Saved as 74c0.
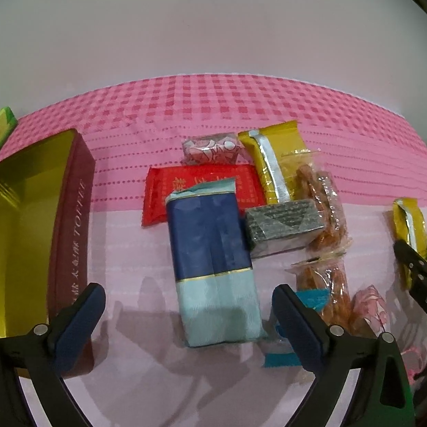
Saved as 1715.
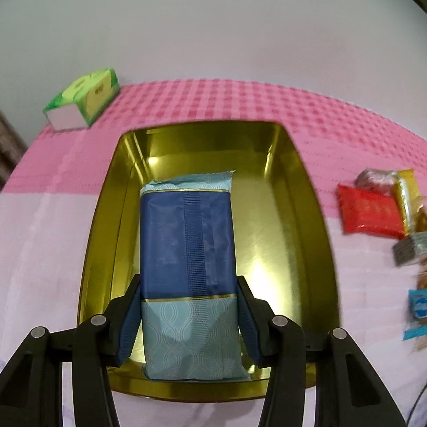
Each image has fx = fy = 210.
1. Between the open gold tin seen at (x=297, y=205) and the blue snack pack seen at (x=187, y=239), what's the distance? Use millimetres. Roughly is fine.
124
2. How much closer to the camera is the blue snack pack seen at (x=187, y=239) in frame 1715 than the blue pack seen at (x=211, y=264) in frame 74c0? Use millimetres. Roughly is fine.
27
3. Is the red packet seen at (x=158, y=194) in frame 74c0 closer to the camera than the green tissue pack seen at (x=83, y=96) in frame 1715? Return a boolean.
true
